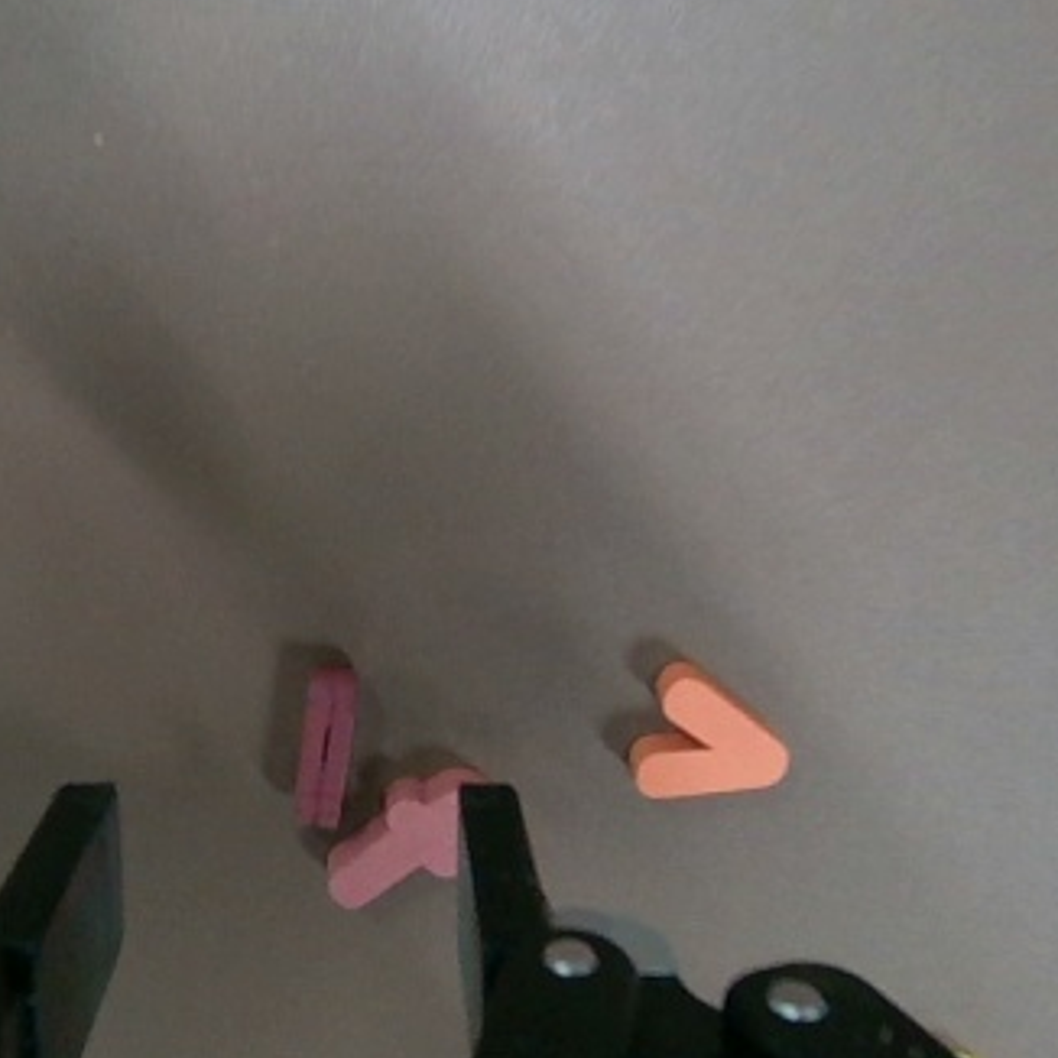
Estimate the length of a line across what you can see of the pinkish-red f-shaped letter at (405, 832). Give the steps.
Actual span ≈ 1.6 cm
Opposite edges: (391, 788), (418, 871)
Span in pixels = sqrt((418 - 391)^2 + (871 - 788)^2) = 87 px
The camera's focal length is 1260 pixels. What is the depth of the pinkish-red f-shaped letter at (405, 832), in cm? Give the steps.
Distance = focal length * actual span / span in pixels = 1260 * 1.6 / 87 = 23.2 cm
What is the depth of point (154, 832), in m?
0.22
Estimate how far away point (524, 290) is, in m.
0.20
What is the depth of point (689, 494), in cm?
20.8
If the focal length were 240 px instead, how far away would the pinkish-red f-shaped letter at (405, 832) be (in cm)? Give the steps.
Distance = focal length * actual span / span in pixels = 240 * 1.6 / 87 = 4.4 cm
